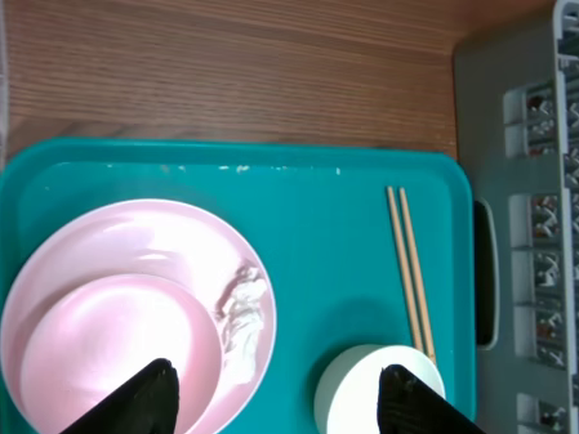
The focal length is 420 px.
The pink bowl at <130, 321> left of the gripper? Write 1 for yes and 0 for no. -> 1
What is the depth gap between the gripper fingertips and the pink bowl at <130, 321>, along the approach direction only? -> 0.170 m
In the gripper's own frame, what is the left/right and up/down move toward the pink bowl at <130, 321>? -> left 0.106 m; down 0.117 m
